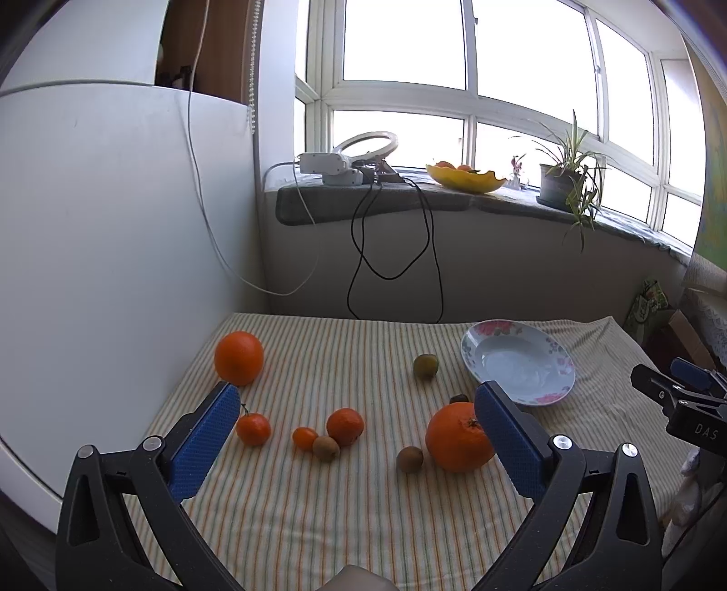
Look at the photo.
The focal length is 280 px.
* **the spot at (550, 433) ↔ the spot at (306, 272) distance (millimeters):** 563
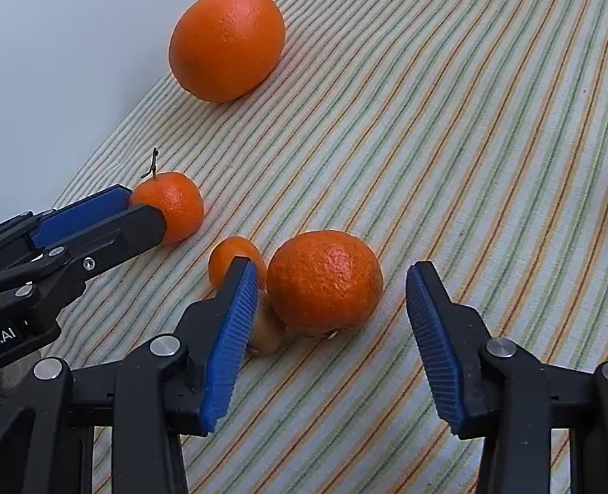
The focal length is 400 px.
* **the spot at (35, 64) ↔ the spot at (236, 78) distance (millimeters):** 156
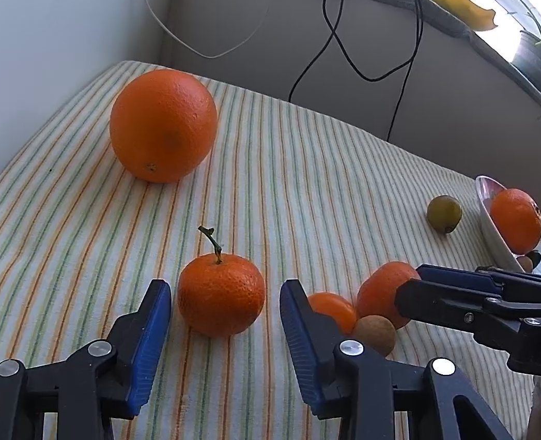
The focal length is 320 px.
* **the spot at (382, 51) ↔ the spot at (263, 69) distance (millimeters):** 197
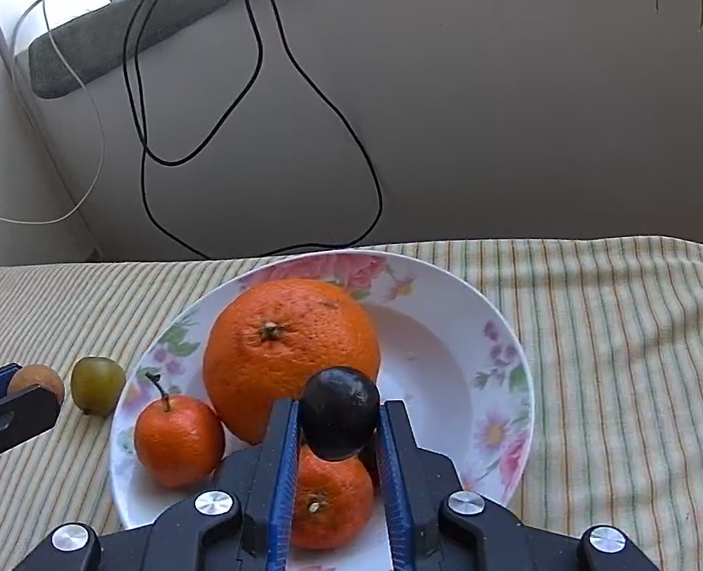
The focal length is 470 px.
* **the spot at (98, 375) ↔ the spot at (482, 376) distance (millimeters):** 192
